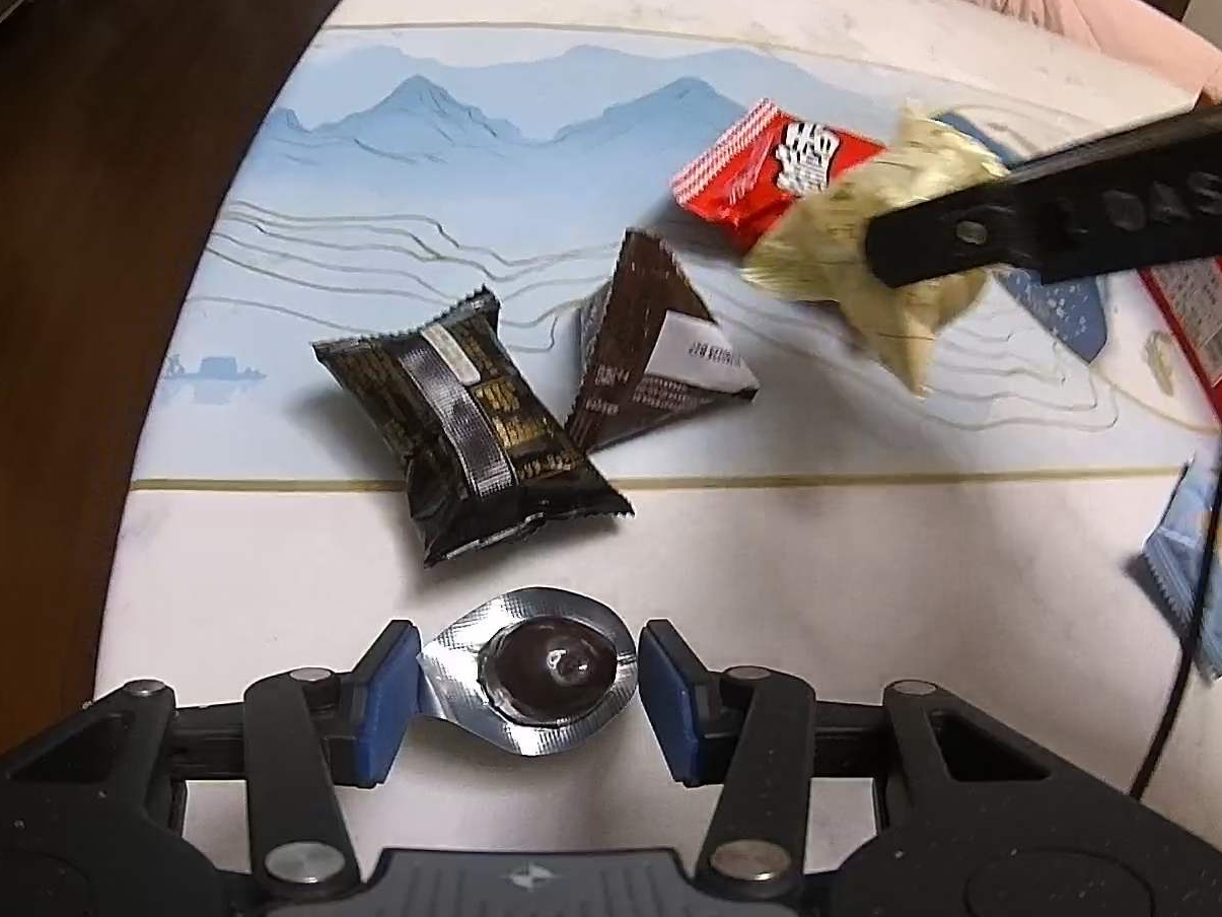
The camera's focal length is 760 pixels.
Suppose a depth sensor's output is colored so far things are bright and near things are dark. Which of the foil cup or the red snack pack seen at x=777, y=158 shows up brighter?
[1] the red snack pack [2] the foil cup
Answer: 1
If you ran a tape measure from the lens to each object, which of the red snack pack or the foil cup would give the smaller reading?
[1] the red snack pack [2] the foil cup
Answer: 2
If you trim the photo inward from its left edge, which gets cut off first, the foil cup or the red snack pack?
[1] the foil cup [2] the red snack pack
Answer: 1
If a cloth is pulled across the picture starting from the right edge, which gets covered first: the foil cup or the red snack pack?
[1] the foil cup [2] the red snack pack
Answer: 2
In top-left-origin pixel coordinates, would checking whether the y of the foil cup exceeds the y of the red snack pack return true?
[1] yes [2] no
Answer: 1
